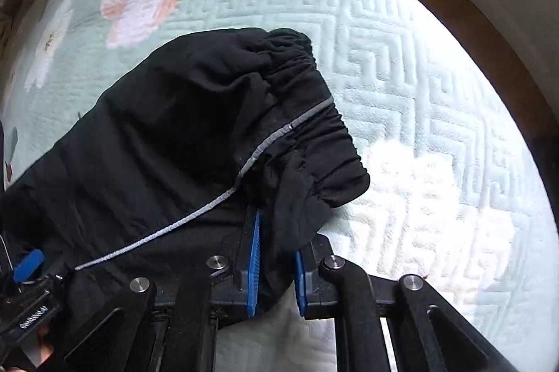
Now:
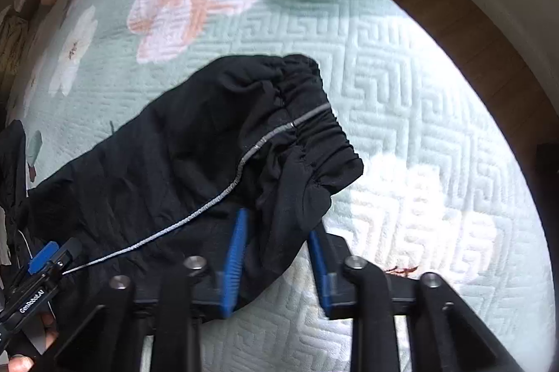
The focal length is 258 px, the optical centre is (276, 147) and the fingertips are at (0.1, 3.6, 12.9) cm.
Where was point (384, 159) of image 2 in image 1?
[387, 146]
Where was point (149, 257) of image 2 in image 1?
[125, 268]
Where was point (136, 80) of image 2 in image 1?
[105, 67]
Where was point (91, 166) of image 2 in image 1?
[56, 162]
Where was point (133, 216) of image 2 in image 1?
[103, 223]
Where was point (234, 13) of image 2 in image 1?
out of view
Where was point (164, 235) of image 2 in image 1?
[143, 245]
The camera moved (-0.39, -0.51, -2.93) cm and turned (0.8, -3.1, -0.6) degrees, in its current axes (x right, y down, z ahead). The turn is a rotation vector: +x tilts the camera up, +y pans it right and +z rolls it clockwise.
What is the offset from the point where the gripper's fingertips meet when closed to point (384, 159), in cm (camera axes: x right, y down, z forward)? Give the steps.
In image 1: (387, 146)
Lens distortion: small
Corrected for the turn = (387, 146) rotated by (-0.8, 3.1, 0.6) degrees = (404, 151)
Shift in x = 404 − 384 = 20 px
Pixels from centre = 404 − 276 = 128 px
Depth = (focal length × move right − pixels from centre × move ahead) / shift = (258 × (-0.39) − 128 × (-2.93)) / 20 = (-100.62 − (-375.04)) / 20 = 274.42 / 20 = 13.7 cm
Right of the camera ≈ 6.1 cm
Down from the camera ≈ 0.7 cm
Offset = (right, down, depth) − fingertips = (6.1, 0.7, 13.7) − (0.1, 3.6, 12.9) = (6.0, -2.9, 0.8) cm
Would the fingertips close on that exact spot? no
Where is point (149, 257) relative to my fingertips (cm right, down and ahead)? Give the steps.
In image 1: (125, 268)
Lens distortion: too large to triangulate
Depth ≈ 18.0 cm
Right of the camera ≈ -10.5 cm
Down from the camera ≈ 9.1 cm
Offset = (right, down, depth) − fingertips = (-10.5, 9.1, 18.0) − (0.1, 3.6, 12.9) = (-10.6, 5.5, 5.1) cm
Would the fingertips close on that exact spot? no
